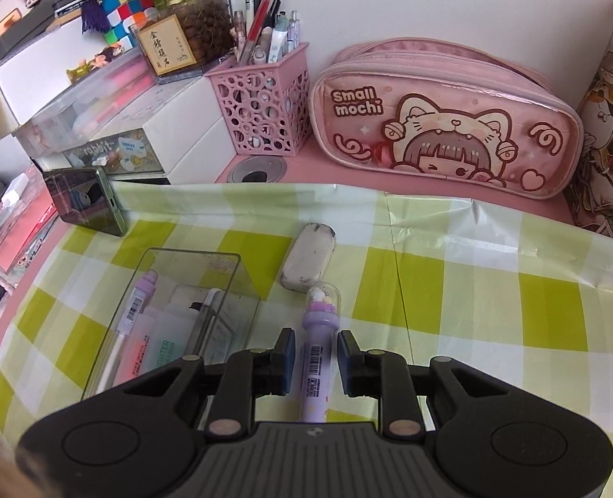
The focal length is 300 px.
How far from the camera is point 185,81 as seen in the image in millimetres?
238

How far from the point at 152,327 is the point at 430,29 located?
0.30m

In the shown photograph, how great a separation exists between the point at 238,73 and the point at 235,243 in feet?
0.48

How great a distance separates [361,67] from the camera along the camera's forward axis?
179mm

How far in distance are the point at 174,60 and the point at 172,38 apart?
0.99 inches

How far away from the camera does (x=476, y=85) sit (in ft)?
0.52

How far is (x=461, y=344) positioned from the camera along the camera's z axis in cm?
15.2

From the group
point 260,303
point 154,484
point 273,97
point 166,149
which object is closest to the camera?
point 154,484

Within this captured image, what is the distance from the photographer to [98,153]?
221 millimetres

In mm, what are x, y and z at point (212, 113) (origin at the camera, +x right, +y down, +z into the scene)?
(-88, -128, 259)

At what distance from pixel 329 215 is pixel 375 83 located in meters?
0.10

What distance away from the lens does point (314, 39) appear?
24.5cm

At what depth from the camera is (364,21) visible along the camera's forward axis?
21.6cm

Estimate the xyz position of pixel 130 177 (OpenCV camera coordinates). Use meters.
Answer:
(-0.156, -0.066, 0.236)

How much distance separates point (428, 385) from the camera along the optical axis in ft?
0.26

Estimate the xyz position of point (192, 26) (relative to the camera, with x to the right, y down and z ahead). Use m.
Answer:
(-0.099, -0.195, 0.201)

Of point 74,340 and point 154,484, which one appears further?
point 74,340

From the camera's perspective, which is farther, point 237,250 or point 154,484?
point 237,250

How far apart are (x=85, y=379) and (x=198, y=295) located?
0.13 m

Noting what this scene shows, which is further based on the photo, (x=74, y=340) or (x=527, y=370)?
(x=74, y=340)

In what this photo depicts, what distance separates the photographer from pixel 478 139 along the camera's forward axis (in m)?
0.19

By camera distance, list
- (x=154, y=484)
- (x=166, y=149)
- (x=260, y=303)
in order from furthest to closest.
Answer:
(x=166, y=149) > (x=260, y=303) > (x=154, y=484)

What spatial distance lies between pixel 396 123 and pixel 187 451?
22.3cm
